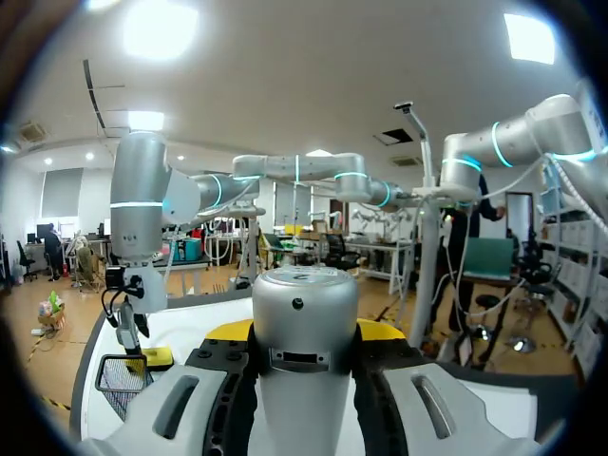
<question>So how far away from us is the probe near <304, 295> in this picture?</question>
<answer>0.07 m</answer>
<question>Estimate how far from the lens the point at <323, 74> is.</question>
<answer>1.65 m</answer>
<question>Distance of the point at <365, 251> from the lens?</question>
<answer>4.14 m</answer>
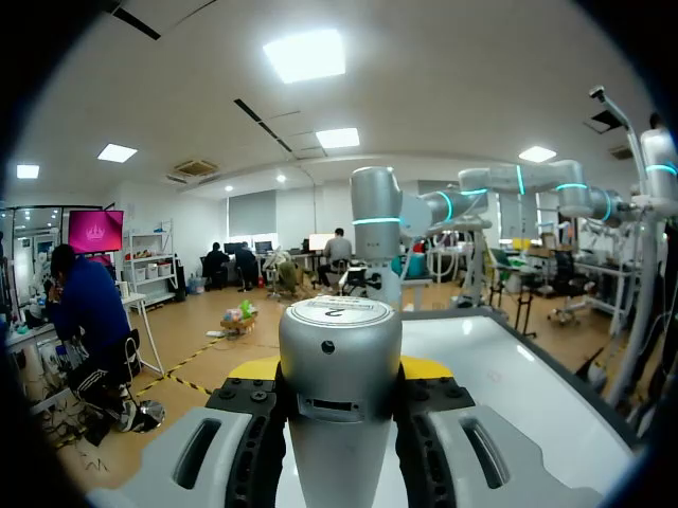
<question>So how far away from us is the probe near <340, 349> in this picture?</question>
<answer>0.07 m</answer>
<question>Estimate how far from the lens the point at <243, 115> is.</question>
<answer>2.06 m</answer>
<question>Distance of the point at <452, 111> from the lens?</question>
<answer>2.12 m</answer>
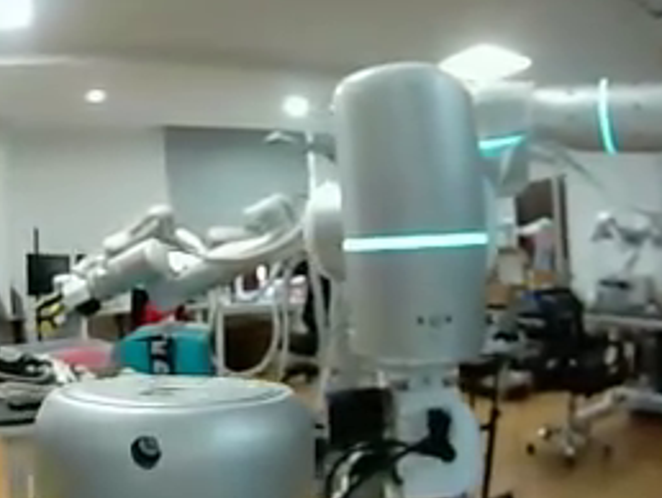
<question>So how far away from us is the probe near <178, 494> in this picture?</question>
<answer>0.07 m</answer>
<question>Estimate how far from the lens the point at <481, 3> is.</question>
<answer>3.16 m</answer>
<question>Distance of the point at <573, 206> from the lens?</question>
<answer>5.43 m</answer>
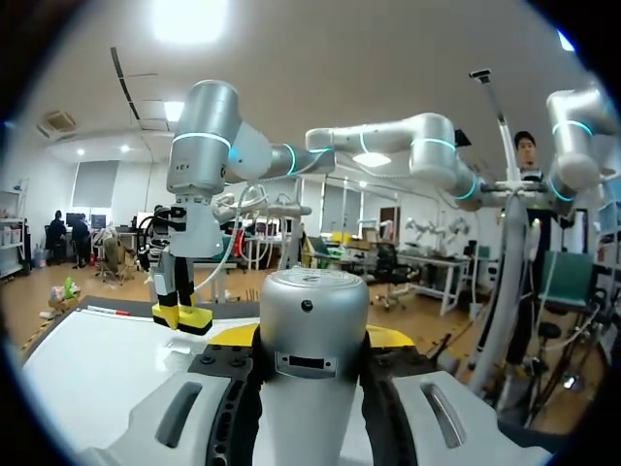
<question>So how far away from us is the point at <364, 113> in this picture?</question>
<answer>2.34 m</answer>
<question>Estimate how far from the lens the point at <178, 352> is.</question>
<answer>0.25 m</answer>
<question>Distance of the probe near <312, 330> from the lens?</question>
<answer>0.07 m</answer>
